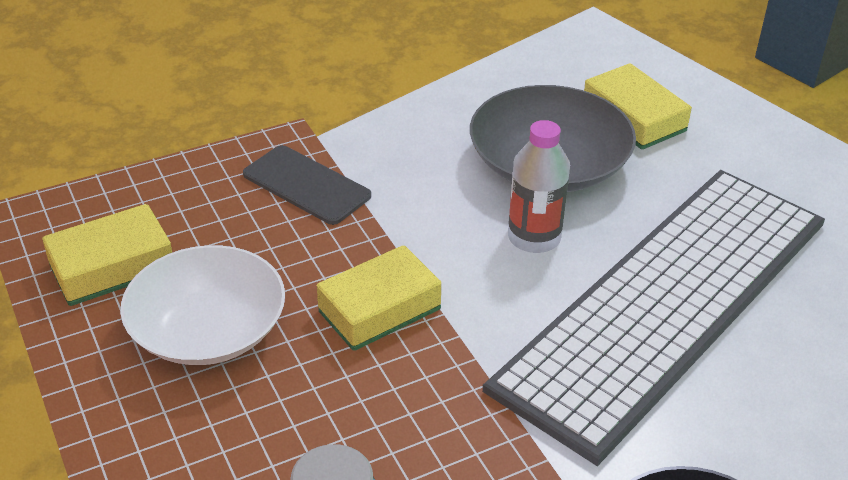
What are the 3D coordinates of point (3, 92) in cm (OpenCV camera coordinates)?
(-94.6, -33.2, 257.4)

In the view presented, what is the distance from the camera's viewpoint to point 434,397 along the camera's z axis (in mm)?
1066

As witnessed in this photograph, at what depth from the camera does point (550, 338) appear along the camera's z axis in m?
1.101

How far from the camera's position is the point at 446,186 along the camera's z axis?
1.300m

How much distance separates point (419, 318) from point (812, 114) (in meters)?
1.696

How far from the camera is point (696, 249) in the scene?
1199mm

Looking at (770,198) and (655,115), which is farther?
(655,115)

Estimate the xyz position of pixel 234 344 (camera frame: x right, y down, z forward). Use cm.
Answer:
(-18.3, 10.1, 110.7)

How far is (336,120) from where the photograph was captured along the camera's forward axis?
251.0cm

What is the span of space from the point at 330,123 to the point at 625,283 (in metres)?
1.432

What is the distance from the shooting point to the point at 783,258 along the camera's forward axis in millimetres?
1195

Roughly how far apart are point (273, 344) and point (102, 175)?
13.45 inches

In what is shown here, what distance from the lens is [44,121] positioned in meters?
2.493

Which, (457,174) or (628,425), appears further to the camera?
(457,174)

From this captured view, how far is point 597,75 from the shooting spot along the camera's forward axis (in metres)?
1.408

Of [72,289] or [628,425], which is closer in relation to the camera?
[628,425]

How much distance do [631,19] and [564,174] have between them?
179.3 centimetres
